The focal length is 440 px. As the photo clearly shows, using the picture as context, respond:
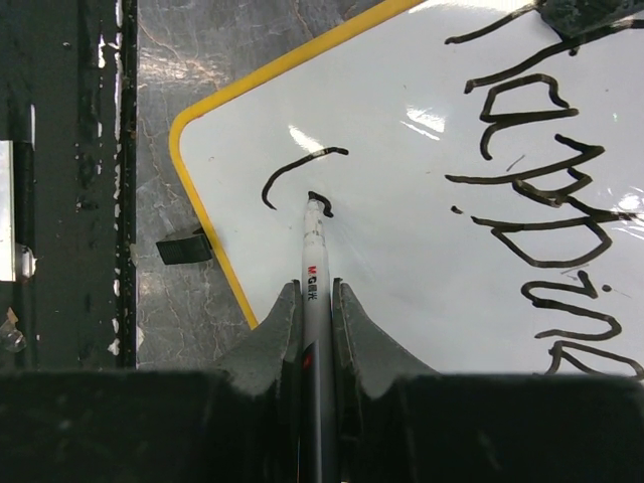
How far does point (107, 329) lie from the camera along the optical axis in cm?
23.5

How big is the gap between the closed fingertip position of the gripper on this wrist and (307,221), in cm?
3.7

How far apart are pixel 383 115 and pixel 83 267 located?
0.172 meters

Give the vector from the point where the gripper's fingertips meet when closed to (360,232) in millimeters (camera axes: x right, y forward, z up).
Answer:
(17, 38, 21)

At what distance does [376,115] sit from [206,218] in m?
0.102

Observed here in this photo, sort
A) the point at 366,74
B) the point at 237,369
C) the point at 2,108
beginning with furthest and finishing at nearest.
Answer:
the point at 2,108
the point at 366,74
the point at 237,369

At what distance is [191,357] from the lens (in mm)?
250

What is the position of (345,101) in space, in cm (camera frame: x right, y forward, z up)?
(0.9, 17.0, 5.5)

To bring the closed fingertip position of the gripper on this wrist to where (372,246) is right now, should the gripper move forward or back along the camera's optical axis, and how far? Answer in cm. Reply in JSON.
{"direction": "forward", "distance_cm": 3.8}

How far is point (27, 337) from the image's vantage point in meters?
0.224

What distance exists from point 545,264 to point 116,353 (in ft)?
0.712

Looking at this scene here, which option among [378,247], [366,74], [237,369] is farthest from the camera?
[378,247]

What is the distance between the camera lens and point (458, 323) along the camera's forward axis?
0.185 meters

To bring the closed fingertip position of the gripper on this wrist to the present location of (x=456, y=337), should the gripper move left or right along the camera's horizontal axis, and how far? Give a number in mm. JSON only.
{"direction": "right", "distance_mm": 59}

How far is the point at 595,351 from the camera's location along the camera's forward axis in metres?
0.166

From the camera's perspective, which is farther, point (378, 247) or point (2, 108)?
point (2, 108)

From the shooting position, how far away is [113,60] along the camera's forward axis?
8.68 inches

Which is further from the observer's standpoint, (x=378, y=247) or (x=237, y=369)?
(x=378, y=247)

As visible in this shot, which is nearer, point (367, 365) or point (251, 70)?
point (367, 365)

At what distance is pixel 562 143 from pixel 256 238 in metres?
0.135

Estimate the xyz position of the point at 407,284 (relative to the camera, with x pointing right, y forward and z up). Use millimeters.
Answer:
(37, 188, -18)

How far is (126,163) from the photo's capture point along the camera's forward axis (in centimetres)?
22.8

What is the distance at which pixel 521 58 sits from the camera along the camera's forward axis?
0.465 ft

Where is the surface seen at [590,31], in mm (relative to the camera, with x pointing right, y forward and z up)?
(83, 133, 65)

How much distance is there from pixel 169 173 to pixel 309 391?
170 millimetres

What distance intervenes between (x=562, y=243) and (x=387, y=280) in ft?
0.230

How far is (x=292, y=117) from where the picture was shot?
0.181 meters
